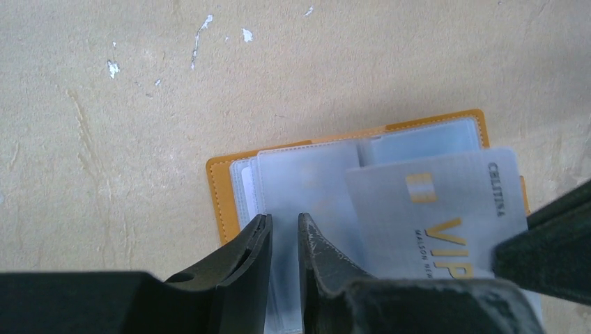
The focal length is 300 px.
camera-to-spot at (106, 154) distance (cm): 15
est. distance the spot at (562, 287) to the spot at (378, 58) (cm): 13
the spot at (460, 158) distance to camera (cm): 9
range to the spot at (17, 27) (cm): 15
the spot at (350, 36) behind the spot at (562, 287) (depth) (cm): 8
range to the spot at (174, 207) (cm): 16
